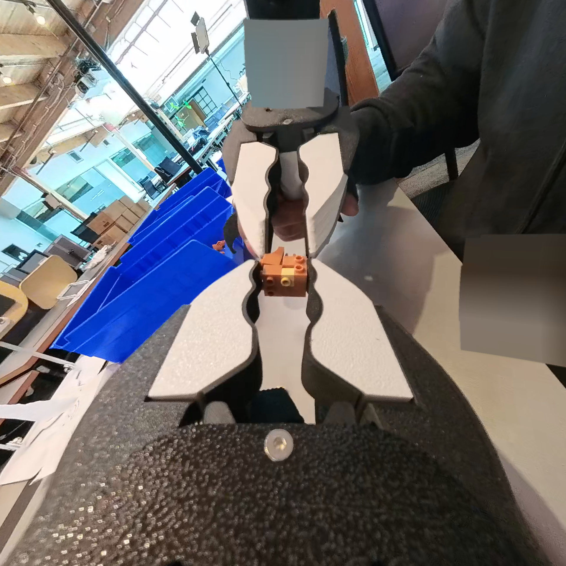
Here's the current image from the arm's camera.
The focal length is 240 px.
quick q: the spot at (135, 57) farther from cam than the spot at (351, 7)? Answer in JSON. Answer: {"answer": true}
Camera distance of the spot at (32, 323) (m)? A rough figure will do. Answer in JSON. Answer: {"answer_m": 1.7}
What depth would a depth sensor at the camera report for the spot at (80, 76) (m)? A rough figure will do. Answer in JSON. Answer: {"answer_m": 4.2}
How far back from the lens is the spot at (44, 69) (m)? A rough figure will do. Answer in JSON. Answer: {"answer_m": 4.2}
